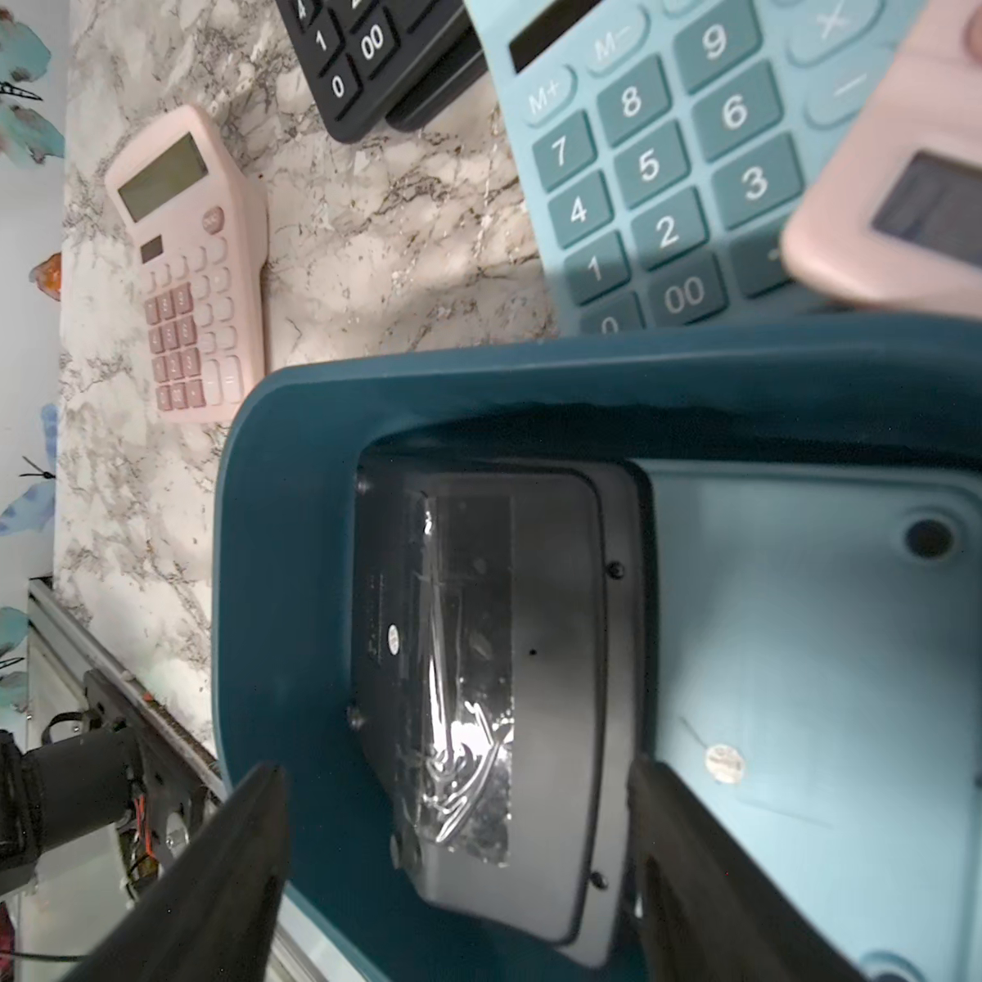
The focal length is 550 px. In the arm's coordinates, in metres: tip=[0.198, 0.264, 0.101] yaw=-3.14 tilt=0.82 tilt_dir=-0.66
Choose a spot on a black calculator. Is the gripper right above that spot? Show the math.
Black calculator: pixel (504, 647)
Going straight down, the gripper lands at: (574, 717)
Offset right in the picture ~ -0.018 m
Offset up in the picture ~ 0.013 m
Picture right, in the arm's axes = (cos(yaw), sin(yaw)) = (cos(-3.14), sin(-3.14)) = (-1.000, -0.002)
Picture up, in the arm's axes = (-sin(yaw), cos(yaw)) = (0.002, -1.000)
Move = offset right * picture right + offset up * picture up = -0.018 * (-1.000, -0.002) + 0.013 * (0.002, -1.000) = (0.018, -0.013) m
New position = tip + move = (0.198, 0.264) + (0.018, -0.013) = (0.216, 0.251) m
Distance to move = sqrt(0.018**2 + (-0.013)**2) = 0.022 m
Lined up (within 0.02 m)? 0.022 >= 0.02, so no
